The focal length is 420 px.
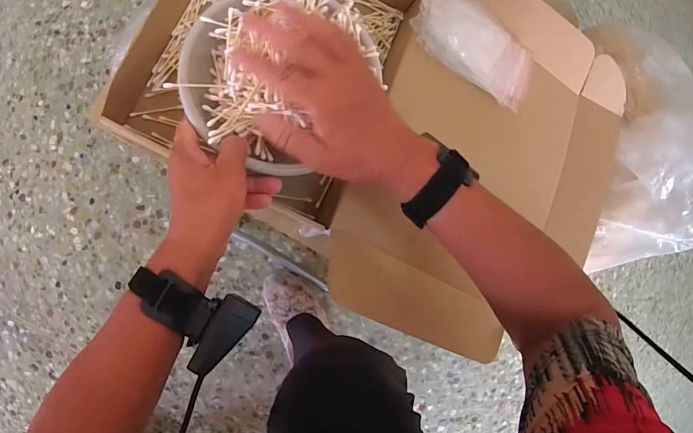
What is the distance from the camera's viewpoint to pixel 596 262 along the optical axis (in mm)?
570

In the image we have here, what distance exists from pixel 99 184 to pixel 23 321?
330mm

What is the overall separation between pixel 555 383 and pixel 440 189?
17.5 cm

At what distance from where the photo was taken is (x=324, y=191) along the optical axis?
49.7 cm

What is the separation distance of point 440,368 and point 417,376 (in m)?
0.06

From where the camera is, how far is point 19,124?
0.61m

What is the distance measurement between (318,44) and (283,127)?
0.234 feet

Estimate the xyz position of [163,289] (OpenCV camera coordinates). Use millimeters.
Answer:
(-126, 53, 266)

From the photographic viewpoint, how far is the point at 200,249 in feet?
0.95

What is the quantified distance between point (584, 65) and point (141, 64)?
57.9cm

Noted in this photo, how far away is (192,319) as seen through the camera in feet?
0.95

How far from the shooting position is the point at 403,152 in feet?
1.04

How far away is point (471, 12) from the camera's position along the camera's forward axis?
435mm

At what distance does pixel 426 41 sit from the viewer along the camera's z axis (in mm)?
426

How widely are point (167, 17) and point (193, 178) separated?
257 mm

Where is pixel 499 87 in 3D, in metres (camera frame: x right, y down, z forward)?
(0.186, -0.145, 0.450)

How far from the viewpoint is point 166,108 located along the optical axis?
44.6cm

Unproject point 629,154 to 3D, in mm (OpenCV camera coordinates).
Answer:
(420, -77, 493)
